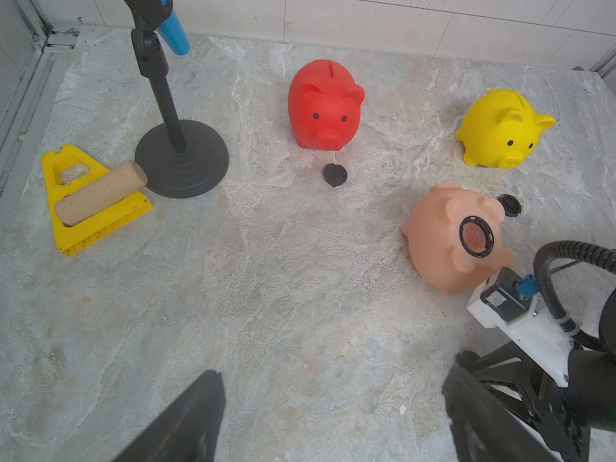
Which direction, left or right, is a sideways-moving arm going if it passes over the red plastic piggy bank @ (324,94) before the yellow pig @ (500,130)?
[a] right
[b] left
[a] right
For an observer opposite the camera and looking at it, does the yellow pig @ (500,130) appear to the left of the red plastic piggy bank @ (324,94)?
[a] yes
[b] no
[a] yes
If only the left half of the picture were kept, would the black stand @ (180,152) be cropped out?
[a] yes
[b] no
[b] no
